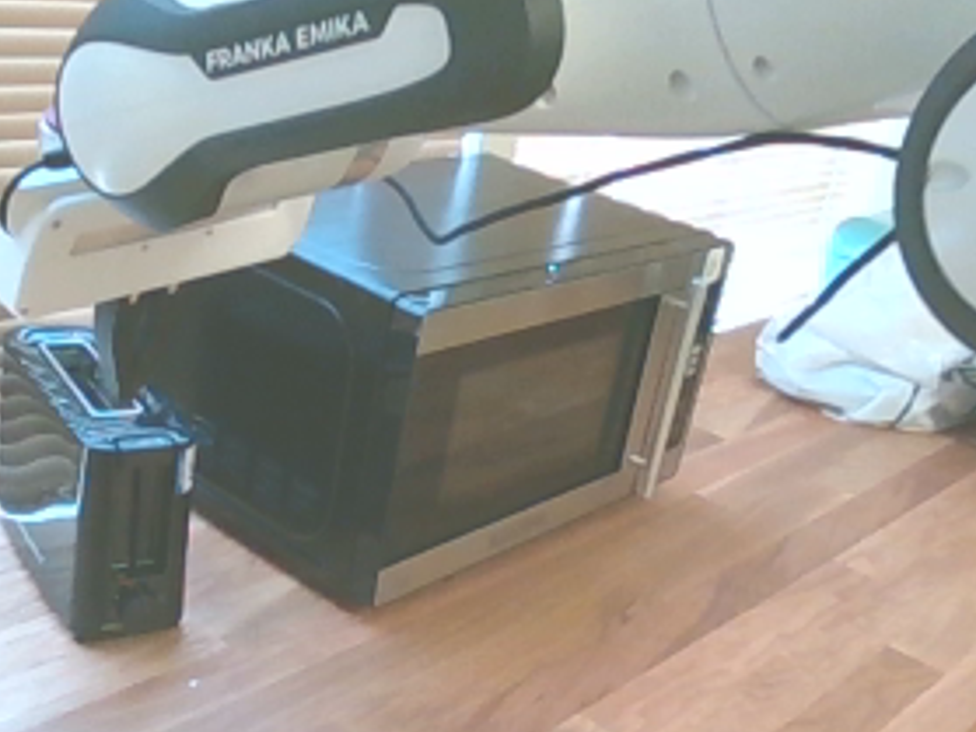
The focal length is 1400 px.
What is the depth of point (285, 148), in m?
0.53
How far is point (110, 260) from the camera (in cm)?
75.7
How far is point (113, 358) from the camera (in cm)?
84.3
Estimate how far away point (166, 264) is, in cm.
79.0
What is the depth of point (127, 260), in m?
0.77
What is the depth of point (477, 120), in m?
0.49
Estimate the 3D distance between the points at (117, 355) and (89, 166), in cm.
25.8
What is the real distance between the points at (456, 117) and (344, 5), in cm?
5.7
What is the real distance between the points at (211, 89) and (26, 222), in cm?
20.6
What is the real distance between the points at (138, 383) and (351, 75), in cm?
40.0
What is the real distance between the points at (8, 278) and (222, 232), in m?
0.13
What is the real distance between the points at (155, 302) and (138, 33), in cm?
27.6
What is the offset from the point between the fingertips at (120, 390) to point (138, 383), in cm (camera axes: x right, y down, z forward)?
1.3, -0.4, -1.1
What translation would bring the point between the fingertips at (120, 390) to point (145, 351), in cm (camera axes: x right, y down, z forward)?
2.0, -2.2, -2.8
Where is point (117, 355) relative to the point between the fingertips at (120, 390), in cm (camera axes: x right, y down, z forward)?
0.5, -1.9, -3.7
